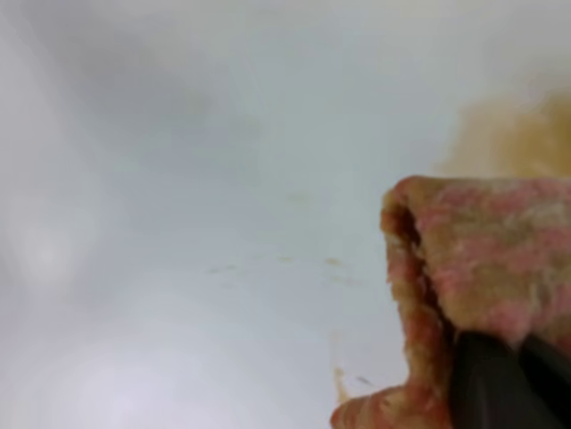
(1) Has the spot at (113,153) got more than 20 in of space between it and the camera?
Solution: No.
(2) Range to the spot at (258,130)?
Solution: About 20.9 cm.
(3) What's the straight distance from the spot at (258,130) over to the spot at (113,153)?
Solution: About 5.7 cm.
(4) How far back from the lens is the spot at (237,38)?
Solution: About 20.2 cm.
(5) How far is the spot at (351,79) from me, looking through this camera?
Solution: About 20.4 cm.
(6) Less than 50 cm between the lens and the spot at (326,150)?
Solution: Yes.
